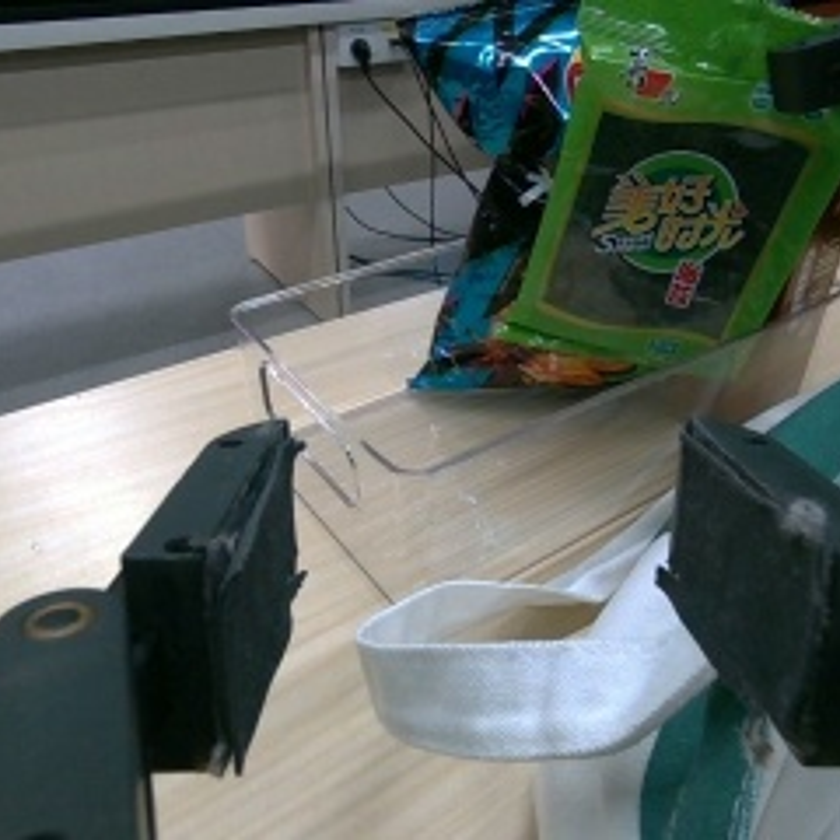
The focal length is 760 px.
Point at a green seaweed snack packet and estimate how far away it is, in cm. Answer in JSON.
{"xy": [698, 176], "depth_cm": 30.0}
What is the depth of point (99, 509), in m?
0.350
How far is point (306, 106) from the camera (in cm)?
154.0
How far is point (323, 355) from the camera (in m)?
0.404
